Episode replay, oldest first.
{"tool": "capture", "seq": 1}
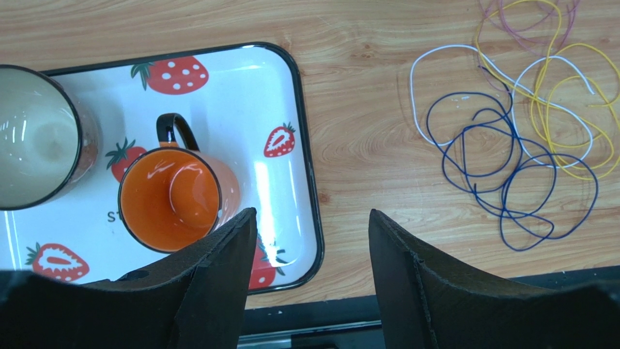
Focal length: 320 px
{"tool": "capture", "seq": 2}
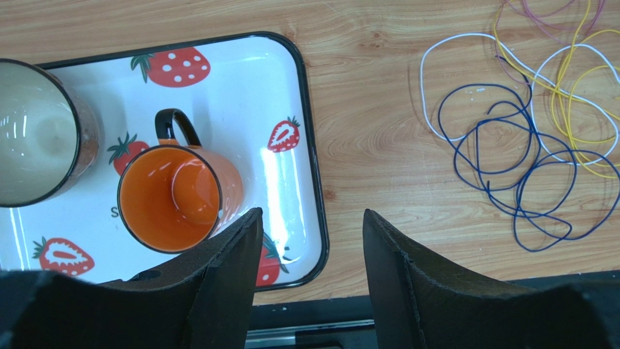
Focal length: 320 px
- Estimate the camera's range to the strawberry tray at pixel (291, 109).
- About 33.2 cm
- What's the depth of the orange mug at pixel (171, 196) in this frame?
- About 33.1 cm
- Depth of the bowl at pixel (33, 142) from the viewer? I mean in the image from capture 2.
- About 32.2 cm
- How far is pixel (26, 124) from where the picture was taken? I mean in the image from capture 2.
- About 31.4 cm
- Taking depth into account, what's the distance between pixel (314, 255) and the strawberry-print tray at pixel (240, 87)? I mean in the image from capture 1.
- About 20.1 cm
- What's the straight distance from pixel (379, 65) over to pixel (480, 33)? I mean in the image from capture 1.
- About 12.3 cm
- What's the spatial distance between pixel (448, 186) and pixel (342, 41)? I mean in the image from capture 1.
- About 20.3 cm
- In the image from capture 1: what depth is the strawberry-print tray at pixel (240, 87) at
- About 34.5 cm
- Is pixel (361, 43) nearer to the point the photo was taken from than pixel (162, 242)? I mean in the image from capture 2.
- Nope
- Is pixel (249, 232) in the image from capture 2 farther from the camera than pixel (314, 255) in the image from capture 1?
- Nope
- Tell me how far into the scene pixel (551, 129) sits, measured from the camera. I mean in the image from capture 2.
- About 33.6 cm
